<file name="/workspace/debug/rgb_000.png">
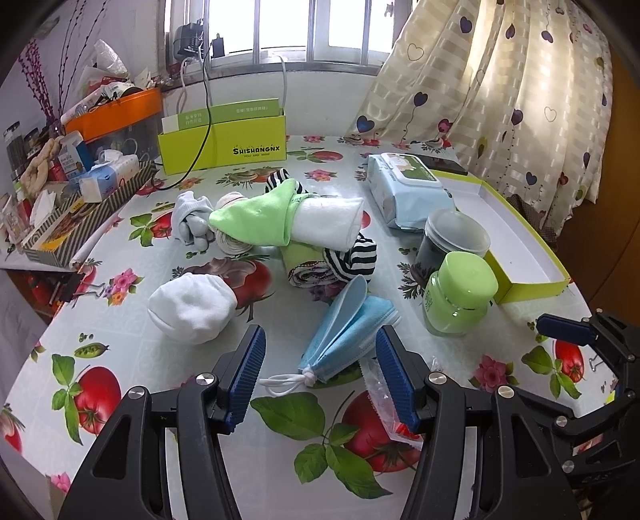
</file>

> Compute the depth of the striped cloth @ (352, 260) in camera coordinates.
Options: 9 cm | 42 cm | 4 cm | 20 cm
20 cm
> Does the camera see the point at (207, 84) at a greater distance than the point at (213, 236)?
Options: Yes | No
Yes
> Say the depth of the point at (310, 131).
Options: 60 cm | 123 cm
60 cm
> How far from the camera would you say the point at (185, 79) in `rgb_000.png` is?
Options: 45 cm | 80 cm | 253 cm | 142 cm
45 cm
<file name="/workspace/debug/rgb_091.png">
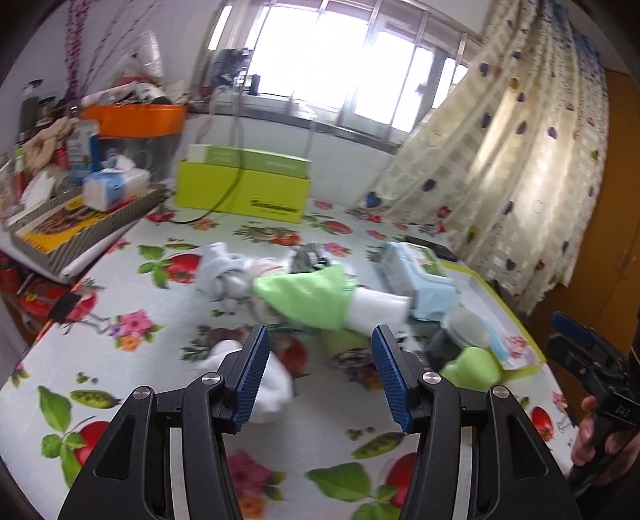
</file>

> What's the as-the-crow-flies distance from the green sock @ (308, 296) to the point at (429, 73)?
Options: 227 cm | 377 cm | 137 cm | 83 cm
83 cm
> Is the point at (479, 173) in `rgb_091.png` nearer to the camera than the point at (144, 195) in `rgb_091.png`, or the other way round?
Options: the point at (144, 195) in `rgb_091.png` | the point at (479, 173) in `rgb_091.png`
the point at (144, 195) in `rgb_091.png`
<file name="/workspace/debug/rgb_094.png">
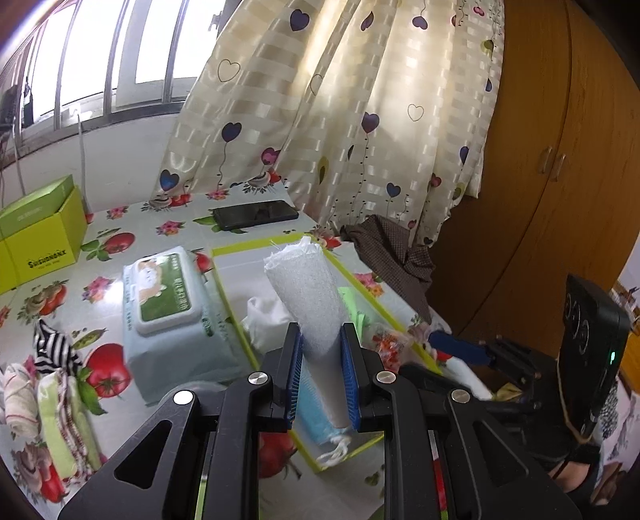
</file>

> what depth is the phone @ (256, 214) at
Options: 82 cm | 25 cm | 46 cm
46 cm
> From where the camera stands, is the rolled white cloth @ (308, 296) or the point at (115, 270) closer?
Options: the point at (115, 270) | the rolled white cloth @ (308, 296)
the rolled white cloth @ (308, 296)
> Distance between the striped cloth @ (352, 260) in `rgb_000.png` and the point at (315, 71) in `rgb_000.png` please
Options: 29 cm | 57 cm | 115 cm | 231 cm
57 cm
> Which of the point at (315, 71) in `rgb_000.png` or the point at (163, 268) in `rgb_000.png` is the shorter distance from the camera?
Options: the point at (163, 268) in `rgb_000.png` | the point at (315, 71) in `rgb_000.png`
the point at (163, 268) in `rgb_000.png`
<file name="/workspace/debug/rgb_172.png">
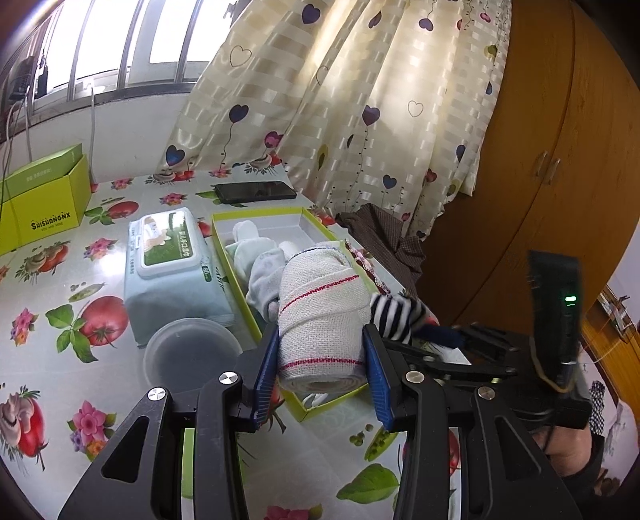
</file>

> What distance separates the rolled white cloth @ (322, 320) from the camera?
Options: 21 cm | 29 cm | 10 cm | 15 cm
10 cm
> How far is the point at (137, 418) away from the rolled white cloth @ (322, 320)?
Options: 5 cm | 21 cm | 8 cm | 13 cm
8 cm
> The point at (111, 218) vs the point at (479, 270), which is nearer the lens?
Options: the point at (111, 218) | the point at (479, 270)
the point at (111, 218)
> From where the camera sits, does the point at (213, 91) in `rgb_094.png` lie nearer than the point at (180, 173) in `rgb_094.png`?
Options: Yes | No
Yes
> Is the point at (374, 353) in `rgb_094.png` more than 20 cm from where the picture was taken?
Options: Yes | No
No
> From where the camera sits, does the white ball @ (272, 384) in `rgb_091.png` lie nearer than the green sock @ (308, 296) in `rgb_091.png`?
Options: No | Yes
Yes
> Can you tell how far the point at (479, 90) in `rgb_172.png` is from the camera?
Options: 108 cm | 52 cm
52 cm
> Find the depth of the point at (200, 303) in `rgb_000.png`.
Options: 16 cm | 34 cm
16 cm
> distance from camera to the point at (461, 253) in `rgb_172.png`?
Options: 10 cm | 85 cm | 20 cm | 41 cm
85 cm
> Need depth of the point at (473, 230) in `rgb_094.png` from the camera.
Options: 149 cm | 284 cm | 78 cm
78 cm
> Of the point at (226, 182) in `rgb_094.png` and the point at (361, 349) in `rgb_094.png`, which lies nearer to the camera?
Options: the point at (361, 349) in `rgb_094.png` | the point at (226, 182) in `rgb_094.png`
the point at (361, 349) in `rgb_094.png`
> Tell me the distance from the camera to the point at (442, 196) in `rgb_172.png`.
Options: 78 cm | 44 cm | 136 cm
78 cm
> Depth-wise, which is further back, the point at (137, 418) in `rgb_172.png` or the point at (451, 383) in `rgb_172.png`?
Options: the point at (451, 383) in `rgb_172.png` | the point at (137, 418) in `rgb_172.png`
the point at (451, 383) in `rgb_172.png`
